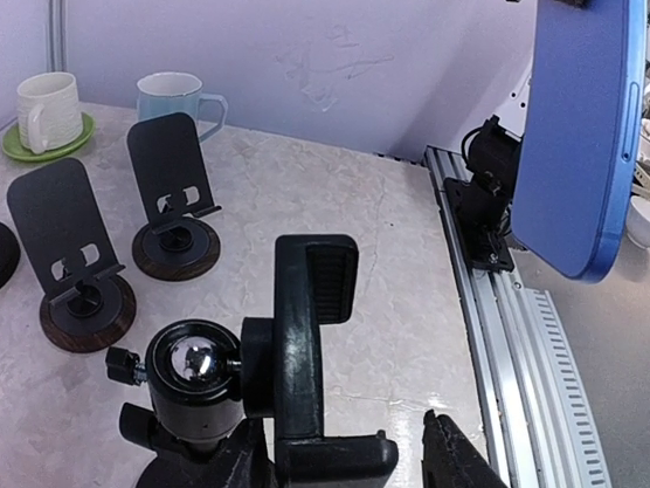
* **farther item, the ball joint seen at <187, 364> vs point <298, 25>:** point <298, 25>
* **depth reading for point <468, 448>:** 7 cm
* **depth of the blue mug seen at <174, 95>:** 44 cm
